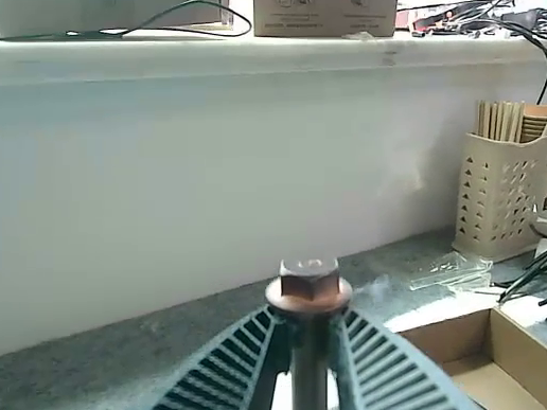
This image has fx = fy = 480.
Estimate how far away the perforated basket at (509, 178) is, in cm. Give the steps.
Actual size: about 15.3 cm
Edges: (507, 258), (521, 143)
Size in pixels = sqrt((521 - 507)^2 + (258 - 143)^2) = 116 px
Distance from the camera = focal length * actual size / size in pixels = 480 * 15.3 / 116 = 63.3 cm
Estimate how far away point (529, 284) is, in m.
0.570
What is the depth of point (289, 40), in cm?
47.8
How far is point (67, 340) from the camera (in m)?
0.464
